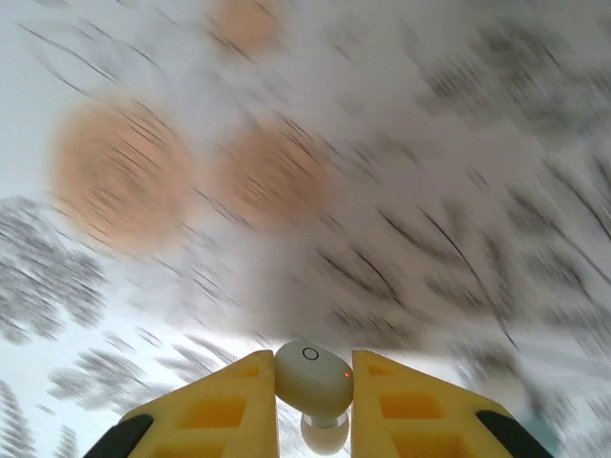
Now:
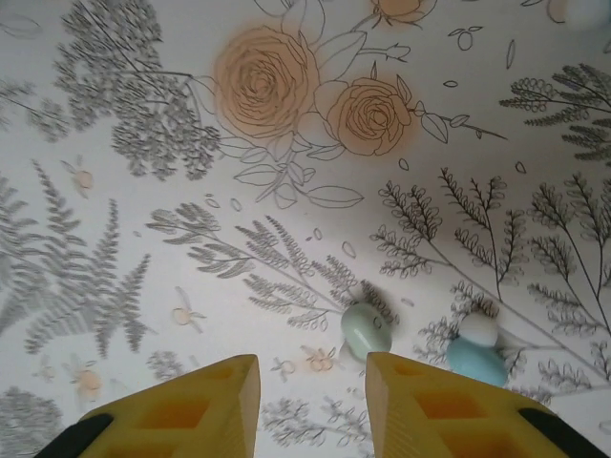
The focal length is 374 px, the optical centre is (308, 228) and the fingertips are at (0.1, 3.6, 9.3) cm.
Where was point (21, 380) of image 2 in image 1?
out of view
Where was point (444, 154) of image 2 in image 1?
[376, 192]
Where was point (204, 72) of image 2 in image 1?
[39, 188]
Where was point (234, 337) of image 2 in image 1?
out of view
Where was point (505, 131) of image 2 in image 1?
[440, 137]
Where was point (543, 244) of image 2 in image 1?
[540, 259]
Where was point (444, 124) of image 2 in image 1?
[362, 155]
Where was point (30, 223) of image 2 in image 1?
out of view
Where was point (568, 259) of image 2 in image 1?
[576, 267]
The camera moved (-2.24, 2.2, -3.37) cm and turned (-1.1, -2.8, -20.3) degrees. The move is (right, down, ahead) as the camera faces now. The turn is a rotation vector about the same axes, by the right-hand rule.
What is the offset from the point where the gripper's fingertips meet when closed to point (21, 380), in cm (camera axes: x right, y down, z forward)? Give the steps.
Same point in image 1: out of view, so can't triangulate
Depth ≈ 19.6 cm
Right of the camera ≈ -15.2 cm
Down from the camera ≈ 8.1 cm
From the fingertips = (right, down, depth) - fingertips = (-15.2, 8.1, 19.6) - (0.1, 3.6, 9.3) = (-15.3, 4.5, 10.3) cm
Between the fingers? no
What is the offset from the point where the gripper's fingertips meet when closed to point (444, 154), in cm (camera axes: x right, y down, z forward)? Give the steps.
Same point in image 1: (376, 192)
Lens distortion: small
With the camera's turn undone = (376, 192) rotated by (1.1, 2.8, 20.3) degrees = (404, 214)
Disparity in y = 214 - 154 = 60 px
Pixels from centre = 214 - 228 = -14 px
Depth = (focal length · move down - pixels from centre · move ahead) / disparity = (374 · 2.2 - (-14) · (-3.37)) / 60 = (822.8 - 47.18) / 60 = 775.62 / 60 = 12.9 cm
Right of the camera = (x - centre x) · depth / focal length = (444 - 308) · 12.9 / 374 = 4.7 cm
Down from the camera = (y - centre y) · depth / focal length = (154 - 228) · 12.9 / 374 = -2.6 cm
From the fingertips = (right, down, depth) - fingertips = (4.7, -2.6, 12.9) - (0.1, 3.6, 9.3) = (4.6, -6.2, 3.6) cm
Between the fingers? no
